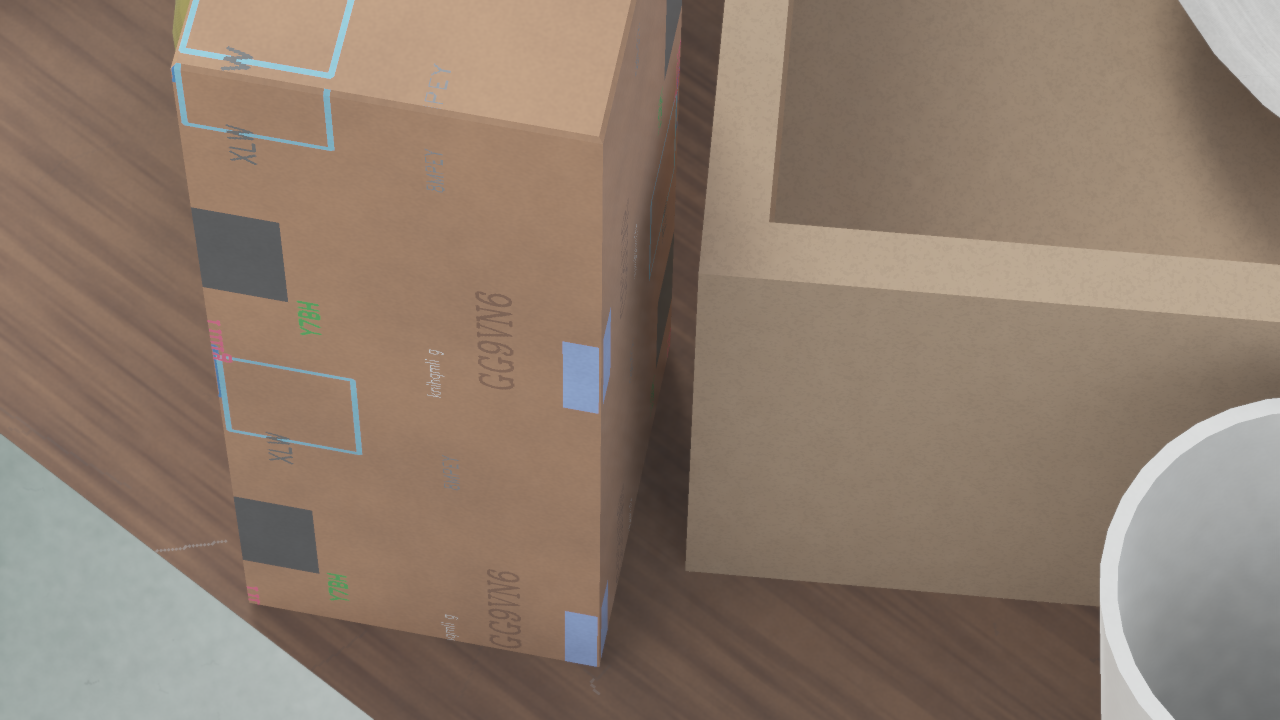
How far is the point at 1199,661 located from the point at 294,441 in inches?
6.91

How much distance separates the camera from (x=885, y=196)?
0.961 meters

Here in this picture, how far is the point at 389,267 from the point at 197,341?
0.167m

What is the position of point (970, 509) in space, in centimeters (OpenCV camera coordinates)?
(6.3, 2.8, 88.9)

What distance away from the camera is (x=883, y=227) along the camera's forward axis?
0.957 meters

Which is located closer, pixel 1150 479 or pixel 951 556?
pixel 1150 479

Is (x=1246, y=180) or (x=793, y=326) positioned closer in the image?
(x=793, y=326)

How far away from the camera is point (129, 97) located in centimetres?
97.3

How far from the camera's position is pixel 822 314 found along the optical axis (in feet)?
2.712

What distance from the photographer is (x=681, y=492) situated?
36.68 inches

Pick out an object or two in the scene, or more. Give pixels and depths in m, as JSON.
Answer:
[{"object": "box", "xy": [436, 299], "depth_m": 0.793}]

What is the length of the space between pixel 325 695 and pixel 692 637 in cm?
100.1

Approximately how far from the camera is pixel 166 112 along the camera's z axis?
3.188 ft

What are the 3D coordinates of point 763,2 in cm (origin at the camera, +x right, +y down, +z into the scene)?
(2.2, -6.4, 84.4)

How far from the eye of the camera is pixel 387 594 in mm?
902

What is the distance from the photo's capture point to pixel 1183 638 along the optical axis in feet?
2.853

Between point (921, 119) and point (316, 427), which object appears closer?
point (316, 427)

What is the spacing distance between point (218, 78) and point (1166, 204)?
27.9 cm
